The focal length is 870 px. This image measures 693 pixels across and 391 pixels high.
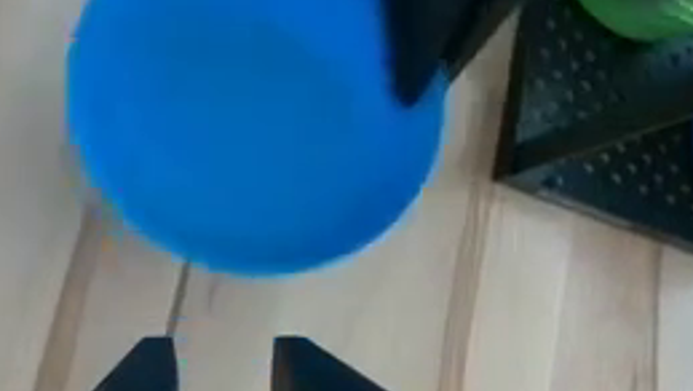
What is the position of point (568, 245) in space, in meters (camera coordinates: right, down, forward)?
(0.098, 0.023, 0.427)

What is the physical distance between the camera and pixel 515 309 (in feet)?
1.333

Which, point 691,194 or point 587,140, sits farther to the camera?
point 691,194

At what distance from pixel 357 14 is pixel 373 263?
0.117 m

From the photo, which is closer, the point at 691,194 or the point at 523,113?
the point at 523,113

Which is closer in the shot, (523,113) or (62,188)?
(62,188)

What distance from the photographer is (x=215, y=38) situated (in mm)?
296

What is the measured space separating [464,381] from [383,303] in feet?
0.160

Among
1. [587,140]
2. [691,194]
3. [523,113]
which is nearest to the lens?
[587,140]

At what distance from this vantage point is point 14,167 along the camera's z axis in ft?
1.033

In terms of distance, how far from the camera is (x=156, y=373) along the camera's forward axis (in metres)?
0.090

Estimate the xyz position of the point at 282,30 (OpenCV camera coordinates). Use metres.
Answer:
(-0.023, -0.056, 0.303)

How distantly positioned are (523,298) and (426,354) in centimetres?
5.7

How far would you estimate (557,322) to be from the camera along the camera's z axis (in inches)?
16.35

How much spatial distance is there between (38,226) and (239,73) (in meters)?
0.096

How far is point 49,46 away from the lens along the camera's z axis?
13.05 inches

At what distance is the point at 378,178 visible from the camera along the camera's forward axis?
0.297 metres

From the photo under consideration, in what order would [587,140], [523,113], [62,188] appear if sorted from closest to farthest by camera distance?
[62,188], [587,140], [523,113]

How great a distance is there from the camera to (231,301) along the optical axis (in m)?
0.344

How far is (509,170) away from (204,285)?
151 mm

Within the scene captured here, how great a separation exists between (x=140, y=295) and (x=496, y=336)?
0.161 m

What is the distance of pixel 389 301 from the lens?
37.8cm

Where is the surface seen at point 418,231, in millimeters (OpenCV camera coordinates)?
(29, 16, 392)
